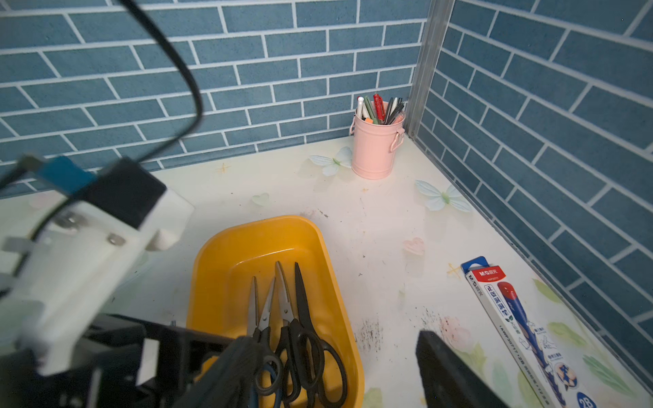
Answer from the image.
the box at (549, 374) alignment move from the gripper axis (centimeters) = right: 25, then down: 18
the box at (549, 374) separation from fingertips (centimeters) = 32
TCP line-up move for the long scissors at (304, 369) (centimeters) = left: 3, then down: 17
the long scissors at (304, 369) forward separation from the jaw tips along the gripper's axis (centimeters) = 9
